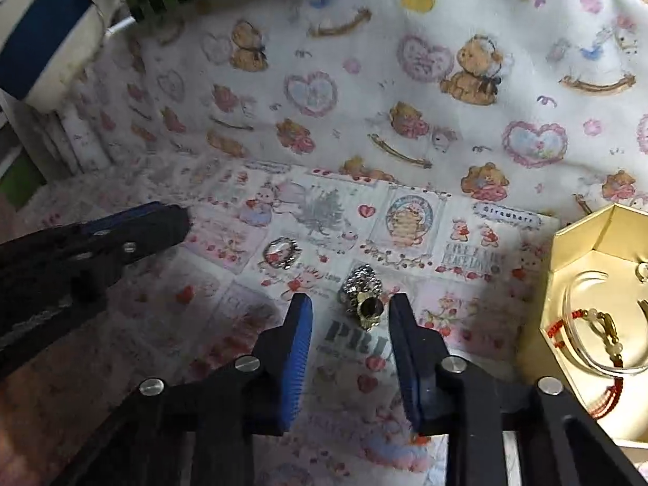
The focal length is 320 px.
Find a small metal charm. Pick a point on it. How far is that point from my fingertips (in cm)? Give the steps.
Where the fingertips would meet: pixel (352, 308), depth ≈ 12.9 cm
Small metal charm: pixel (280, 253), depth ≈ 18.7 cm
Forward = object depth − fingertip depth = 18.7 − 12.9 = 5.8 cm
Right of the fingertips ≈ -4.2 cm
Down from the fingertips ≈ -1.7 cm
Distance = √(forward² + right² + down²) = √(5.8² + (-4.2)² + (-1.7)²) = 7.4 cm
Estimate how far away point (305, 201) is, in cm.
21.1
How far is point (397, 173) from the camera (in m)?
0.20
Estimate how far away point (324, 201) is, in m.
0.21
